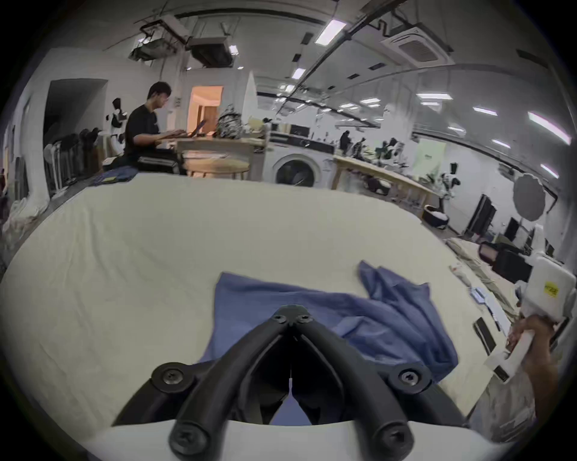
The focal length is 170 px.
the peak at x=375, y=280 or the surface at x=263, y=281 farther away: the peak at x=375, y=280
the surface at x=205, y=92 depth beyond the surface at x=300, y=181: 2763 millimetres
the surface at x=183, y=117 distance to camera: 4379 millimetres
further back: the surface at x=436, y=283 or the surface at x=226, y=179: the surface at x=226, y=179
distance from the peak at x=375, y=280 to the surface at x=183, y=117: 6914 millimetres
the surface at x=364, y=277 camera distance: 390 millimetres
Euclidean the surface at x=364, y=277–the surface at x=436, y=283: 322 millimetres
